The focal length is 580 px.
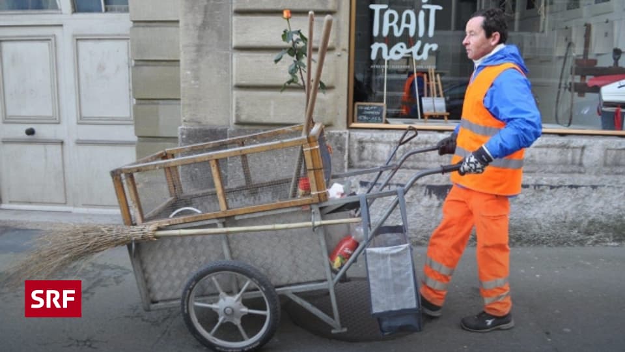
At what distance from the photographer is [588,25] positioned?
19.4 feet

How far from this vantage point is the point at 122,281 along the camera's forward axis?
4.68 meters

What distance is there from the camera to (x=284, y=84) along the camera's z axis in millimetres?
5148

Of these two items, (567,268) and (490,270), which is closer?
(490,270)

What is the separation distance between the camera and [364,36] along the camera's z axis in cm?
569

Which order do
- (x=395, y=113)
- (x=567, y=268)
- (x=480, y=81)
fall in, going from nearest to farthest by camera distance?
(x=480, y=81)
(x=567, y=268)
(x=395, y=113)

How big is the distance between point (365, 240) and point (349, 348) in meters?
0.80

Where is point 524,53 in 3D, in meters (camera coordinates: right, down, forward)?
(2.19, -1.27, 5.99)

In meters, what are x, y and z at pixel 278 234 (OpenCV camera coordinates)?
(-0.19, 0.33, 3.32)

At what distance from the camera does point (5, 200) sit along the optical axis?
264 inches

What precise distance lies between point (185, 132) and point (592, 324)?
12.4 ft

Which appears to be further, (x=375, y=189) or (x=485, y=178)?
(x=375, y=189)

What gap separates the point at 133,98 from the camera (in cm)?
619

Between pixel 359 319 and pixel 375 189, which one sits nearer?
pixel 359 319

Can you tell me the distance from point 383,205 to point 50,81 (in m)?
3.92

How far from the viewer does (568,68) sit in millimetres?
6000

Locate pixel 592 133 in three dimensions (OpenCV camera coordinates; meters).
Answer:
(2.71, -0.41, 5.61)

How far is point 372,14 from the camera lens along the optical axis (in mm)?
5695

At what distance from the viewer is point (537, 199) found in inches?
211

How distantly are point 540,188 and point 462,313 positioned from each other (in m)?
1.88

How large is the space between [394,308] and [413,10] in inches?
143

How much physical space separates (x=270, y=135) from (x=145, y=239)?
3.75ft

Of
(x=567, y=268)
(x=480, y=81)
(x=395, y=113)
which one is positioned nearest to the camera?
(x=480, y=81)
